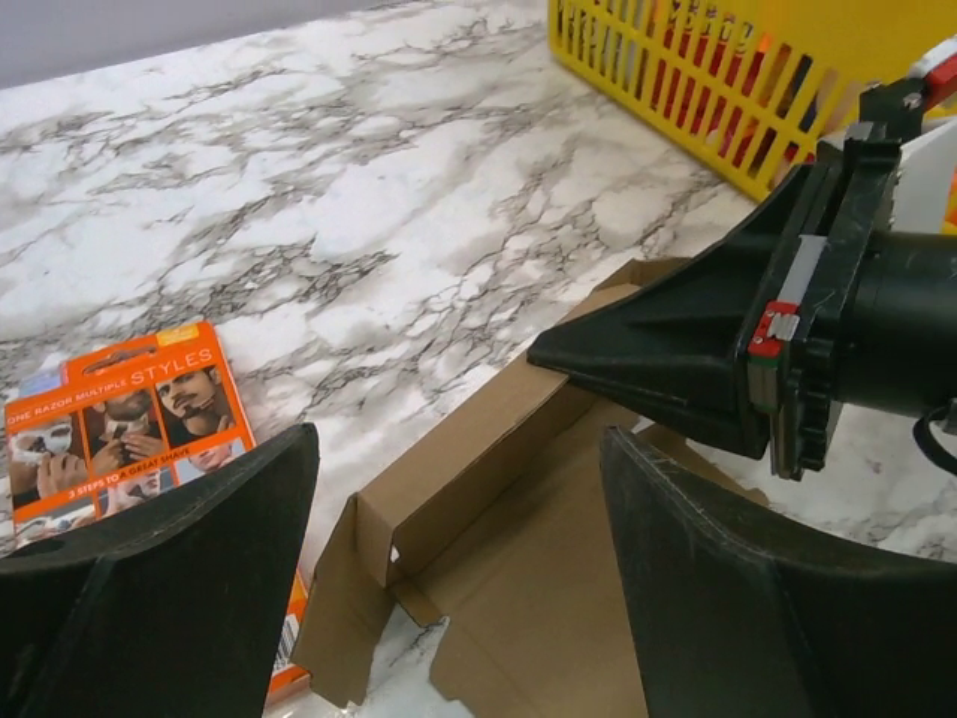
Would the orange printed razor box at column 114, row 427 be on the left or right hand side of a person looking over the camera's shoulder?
Left.
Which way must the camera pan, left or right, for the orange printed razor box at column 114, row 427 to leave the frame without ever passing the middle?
Right.
